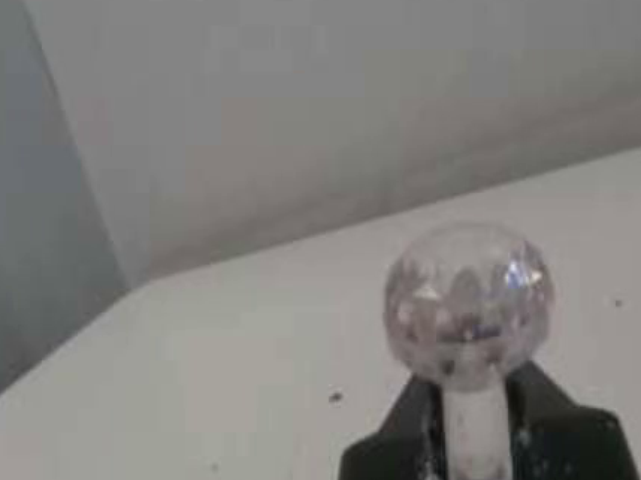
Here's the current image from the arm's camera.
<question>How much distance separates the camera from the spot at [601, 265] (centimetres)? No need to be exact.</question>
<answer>31 cm.</answer>
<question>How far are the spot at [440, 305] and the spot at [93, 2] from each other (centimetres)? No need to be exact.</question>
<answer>59 cm.</answer>
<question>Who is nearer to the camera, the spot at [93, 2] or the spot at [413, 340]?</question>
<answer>The spot at [413, 340].</answer>
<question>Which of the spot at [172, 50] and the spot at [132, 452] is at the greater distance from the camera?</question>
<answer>The spot at [172, 50].</answer>
